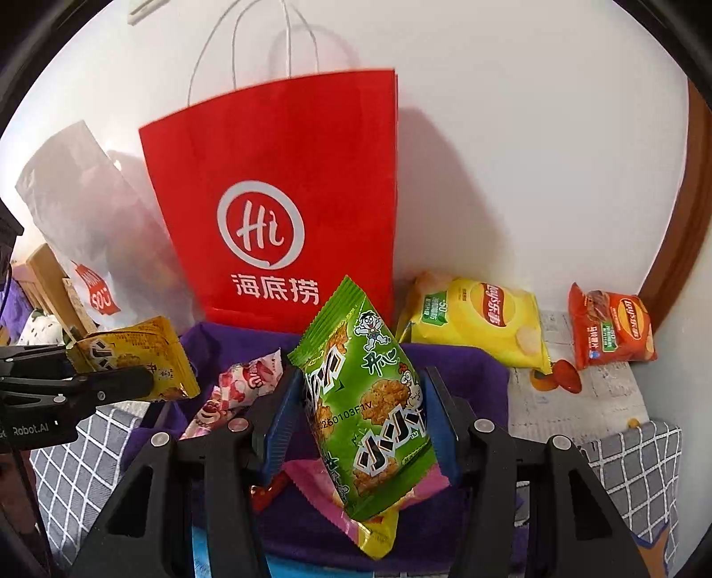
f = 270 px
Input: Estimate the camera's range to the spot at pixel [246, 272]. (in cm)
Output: 25 centimetres
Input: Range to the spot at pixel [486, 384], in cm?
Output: 23 centimetres
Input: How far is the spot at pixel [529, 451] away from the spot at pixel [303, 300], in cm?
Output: 22 centimetres
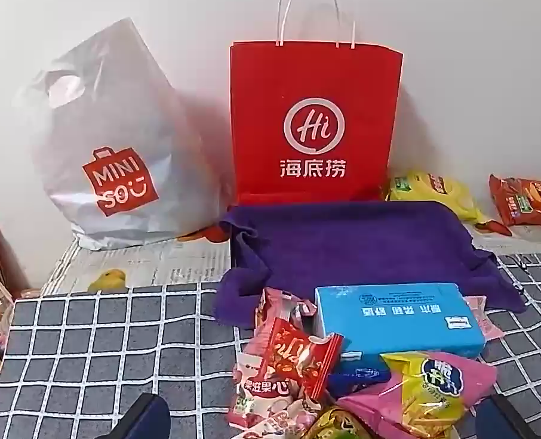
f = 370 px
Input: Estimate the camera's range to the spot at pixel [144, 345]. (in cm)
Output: 35 centimetres
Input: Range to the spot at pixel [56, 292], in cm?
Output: 44 centimetres
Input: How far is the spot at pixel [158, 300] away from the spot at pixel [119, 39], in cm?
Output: 32 centimetres
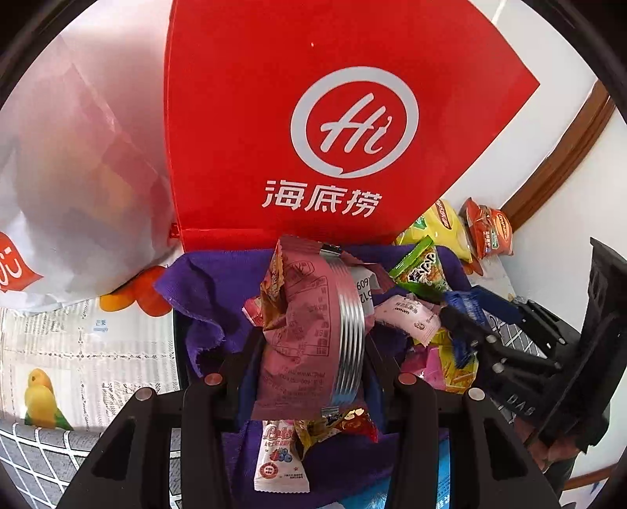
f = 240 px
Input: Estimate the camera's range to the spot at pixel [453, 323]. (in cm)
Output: 15 centimetres
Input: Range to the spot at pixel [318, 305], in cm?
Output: 8 centimetres
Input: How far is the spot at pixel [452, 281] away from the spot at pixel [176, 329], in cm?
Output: 31 centimetres
